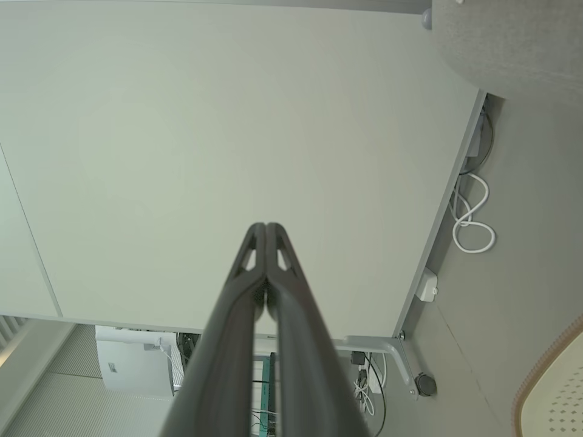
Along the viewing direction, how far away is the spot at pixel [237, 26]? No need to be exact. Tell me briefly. 60 centimetres, roughly.
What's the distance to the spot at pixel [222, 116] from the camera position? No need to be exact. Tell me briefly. Estimated at 68 centimetres.
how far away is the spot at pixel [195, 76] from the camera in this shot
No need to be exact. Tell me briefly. 64 centimetres from the camera.
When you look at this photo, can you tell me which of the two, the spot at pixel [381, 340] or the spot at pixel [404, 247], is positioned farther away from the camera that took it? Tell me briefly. Probably the spot at pixel [381, 340].
